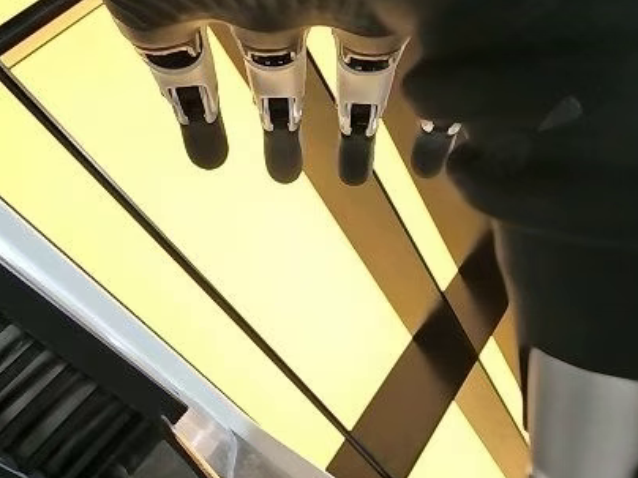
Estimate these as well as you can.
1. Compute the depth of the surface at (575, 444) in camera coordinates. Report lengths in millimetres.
80 mm.
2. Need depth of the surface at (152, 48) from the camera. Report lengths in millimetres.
110 mm.
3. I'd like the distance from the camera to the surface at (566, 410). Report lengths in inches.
3.1 in.
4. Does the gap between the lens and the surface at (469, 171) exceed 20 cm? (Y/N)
N.
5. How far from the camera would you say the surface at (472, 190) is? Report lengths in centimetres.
7.0 cm.
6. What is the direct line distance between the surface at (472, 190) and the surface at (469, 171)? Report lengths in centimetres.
0.3 cm.
